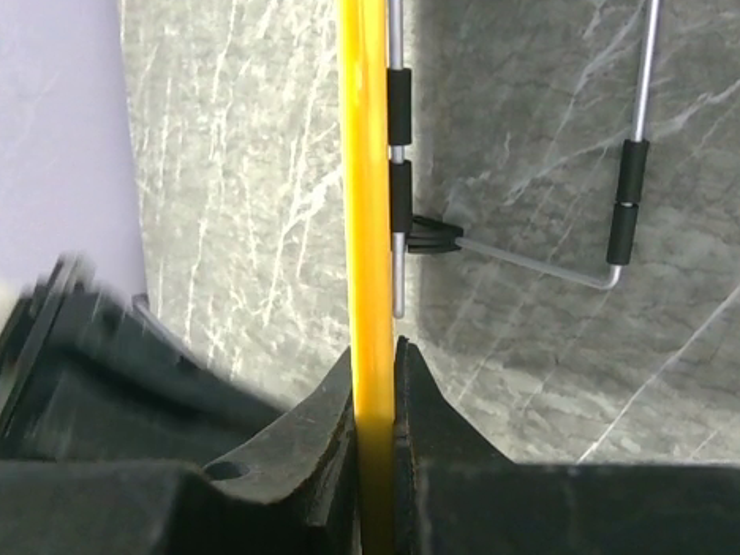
### Say whether pixel (158,40) sits closer to the lens than pixel (158,323) does. True or false?
True

### Please report the distance between the lens and pixel (358,411).
Maybe 98 millimeters.

### how far between pixel (158,40) and pixel (30,201)
Estimated: 265 millimeters.

### Range to pixel (30,201)?
741 millimeters.

### how far between pixel (720,165) and pixel (675,122)
Close to 25 millimeters.

### Say whether pixel (720,165) is located less than 120 millimeters from the camera that shot this. True or false?
False

### For this image, determine the depth of pixel (732,195).
That's 230 millimeters.

### I want to know how far pixel (675,122) is from the camera.
The depth is 242 millimeters.

